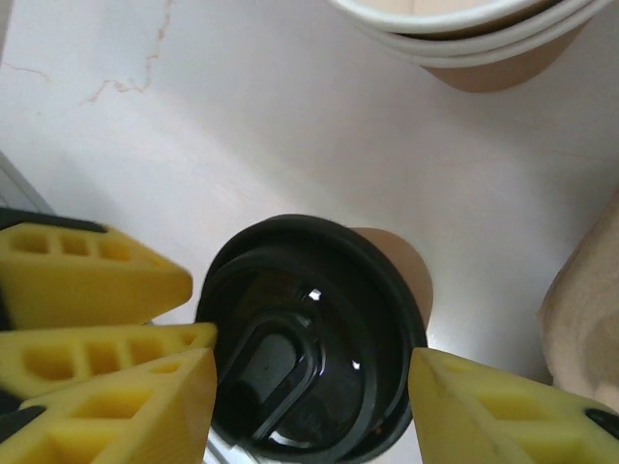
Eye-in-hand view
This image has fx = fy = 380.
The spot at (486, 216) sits 18.4 centimetres from the camera.
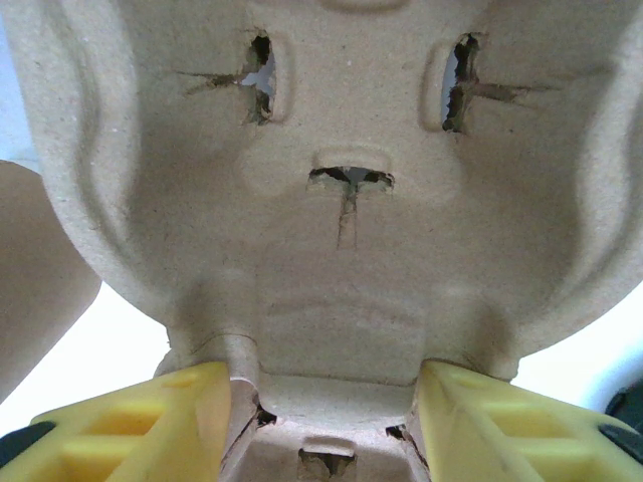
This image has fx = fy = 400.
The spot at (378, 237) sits 9.1 centimetres from the camera.
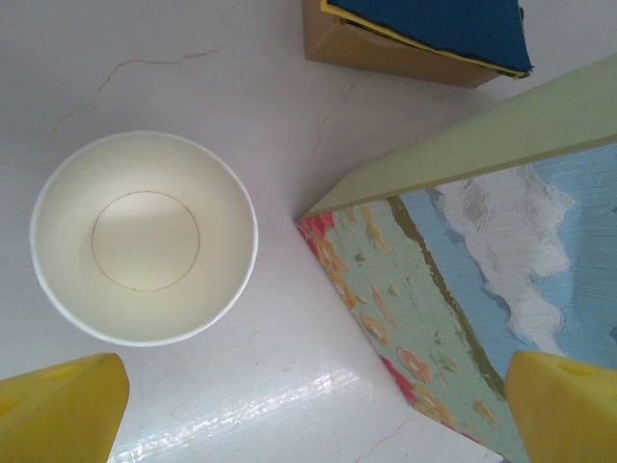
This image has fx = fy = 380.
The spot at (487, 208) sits 15.0 centimetres from the camera.
